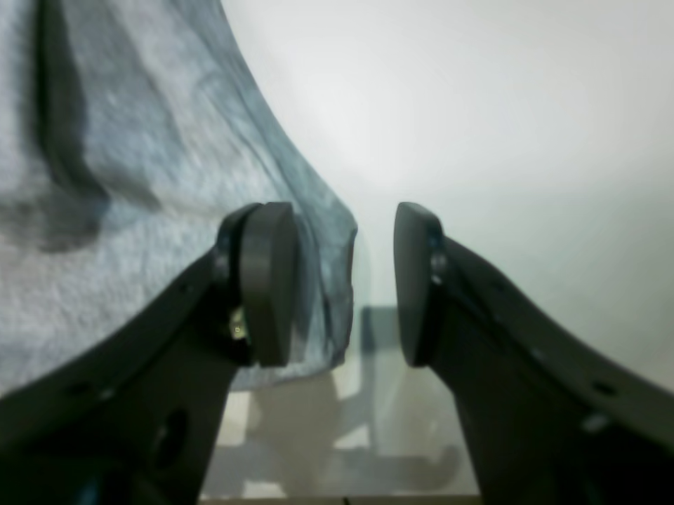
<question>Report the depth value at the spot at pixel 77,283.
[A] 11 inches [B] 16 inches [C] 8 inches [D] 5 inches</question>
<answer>[D]</answer>
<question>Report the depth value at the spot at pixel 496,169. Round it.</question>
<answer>5 inches</answer>
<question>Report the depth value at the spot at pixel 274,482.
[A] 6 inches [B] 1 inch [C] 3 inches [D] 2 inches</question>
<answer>[A]</answer>
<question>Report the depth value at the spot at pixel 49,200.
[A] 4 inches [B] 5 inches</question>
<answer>[B]</answer>
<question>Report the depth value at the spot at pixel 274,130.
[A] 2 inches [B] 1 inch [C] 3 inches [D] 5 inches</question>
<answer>[D]</answer>
